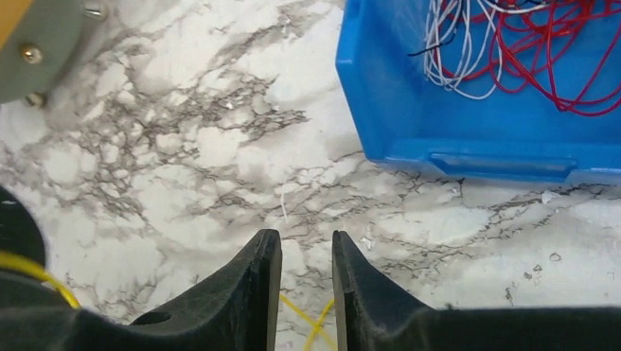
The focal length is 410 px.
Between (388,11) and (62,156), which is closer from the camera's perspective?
(388,11)

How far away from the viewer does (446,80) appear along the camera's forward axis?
0.287 metres

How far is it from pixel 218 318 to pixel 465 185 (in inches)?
9.28

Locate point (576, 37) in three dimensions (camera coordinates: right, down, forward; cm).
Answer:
(16.7, -8.7, 25.4)

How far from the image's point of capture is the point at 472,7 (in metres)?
0.285

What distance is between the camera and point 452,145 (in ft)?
0.755

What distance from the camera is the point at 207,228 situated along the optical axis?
0.378m

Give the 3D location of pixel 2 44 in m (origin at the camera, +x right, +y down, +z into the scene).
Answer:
(-0.325, -0.138, 0.440)

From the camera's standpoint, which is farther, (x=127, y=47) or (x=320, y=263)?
(x=127, y=47)

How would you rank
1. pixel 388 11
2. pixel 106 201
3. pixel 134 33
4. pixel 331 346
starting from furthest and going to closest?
pixel 134 33
pixel 106 201
pixel 331 346
pixel 388 11

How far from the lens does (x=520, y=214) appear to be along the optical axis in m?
0.254

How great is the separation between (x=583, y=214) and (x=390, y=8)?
165mm

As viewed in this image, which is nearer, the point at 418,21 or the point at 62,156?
the point at 418,21

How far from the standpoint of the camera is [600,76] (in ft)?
0.797

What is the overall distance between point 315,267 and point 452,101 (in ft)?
0.518

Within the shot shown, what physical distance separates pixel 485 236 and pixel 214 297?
22.1 cm

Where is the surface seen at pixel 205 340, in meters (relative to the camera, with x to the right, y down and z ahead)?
(-0.015, 0.024, 0.060)

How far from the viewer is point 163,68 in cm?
45.8

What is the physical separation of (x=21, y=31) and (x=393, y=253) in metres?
0.468

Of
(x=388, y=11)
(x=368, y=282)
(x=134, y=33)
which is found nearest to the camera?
(x=368, y=282)

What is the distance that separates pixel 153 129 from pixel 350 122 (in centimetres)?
23.1

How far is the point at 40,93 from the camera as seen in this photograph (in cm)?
56.1

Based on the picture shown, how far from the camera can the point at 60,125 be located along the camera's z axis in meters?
0.539
